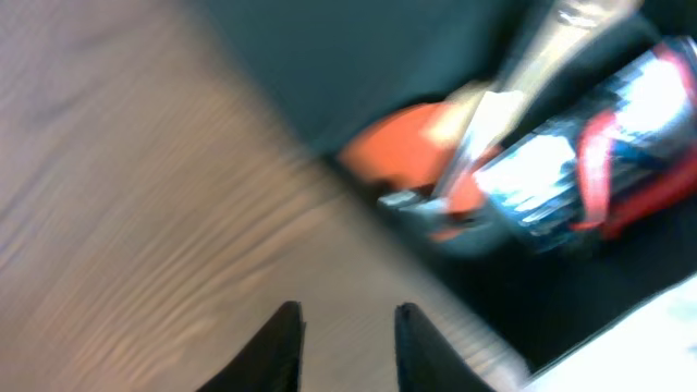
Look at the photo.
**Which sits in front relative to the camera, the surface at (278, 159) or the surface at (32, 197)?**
The surface at (278, 159).

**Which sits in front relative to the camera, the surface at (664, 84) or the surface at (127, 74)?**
The surface at (664, 84).

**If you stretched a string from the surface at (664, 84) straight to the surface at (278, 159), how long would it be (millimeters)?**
Approx. 265mm.

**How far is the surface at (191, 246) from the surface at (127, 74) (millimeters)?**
Approx. 158mm.

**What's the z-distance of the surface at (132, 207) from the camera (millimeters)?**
Approx. 325mm.

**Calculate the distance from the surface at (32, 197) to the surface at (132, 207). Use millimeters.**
Approx. 117mm.

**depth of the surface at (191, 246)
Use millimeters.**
Approx. 321mm.

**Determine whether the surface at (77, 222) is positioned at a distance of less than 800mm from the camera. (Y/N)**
Y.

